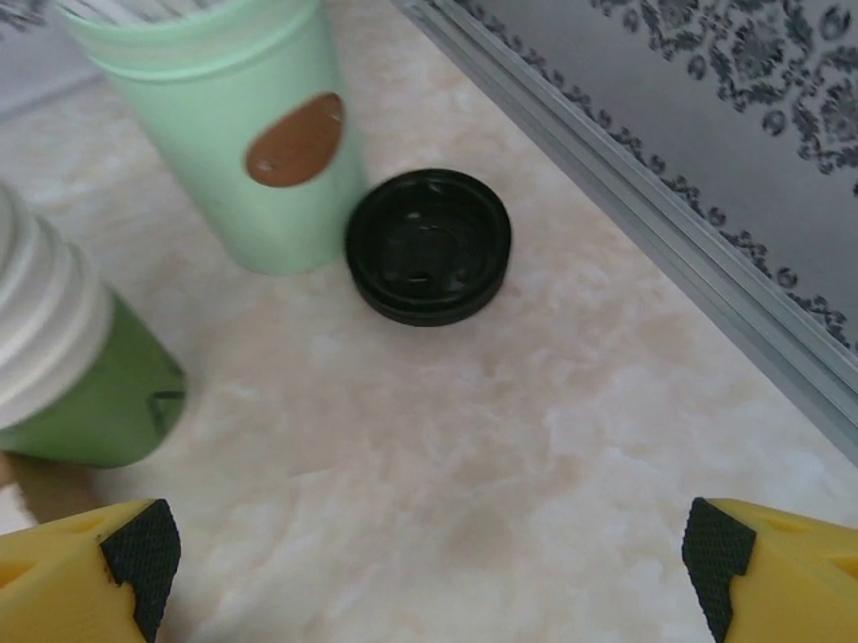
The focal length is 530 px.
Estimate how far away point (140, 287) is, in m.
0.33
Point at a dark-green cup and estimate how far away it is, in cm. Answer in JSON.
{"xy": [101, 403], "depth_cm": 21.4}
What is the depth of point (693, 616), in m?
0.22
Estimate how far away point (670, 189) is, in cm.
37.9
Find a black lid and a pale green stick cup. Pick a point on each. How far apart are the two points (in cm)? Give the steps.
Black lid: pixel (429, 244), depth ≈ 29.6 cm
Pale green stick cup: pixel (256, 149), depth ≈ 23.9 cm
Gap across the image ≈ 8.6 cm
Depth gap = 29.6 - 23.9 = 5.7 cm
Distance = √(gap across the image² + depth gap²) = √(8.6² + 5.7²) = 10.3 cm
